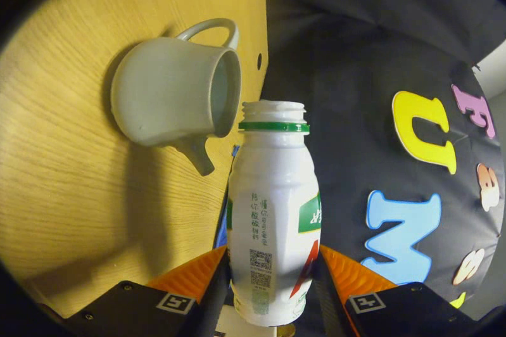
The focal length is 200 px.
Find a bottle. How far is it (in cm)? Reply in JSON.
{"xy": [273, 199], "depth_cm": 9.0}
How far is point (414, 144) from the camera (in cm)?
54.6
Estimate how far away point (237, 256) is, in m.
0.103
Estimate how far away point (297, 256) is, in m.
0.098
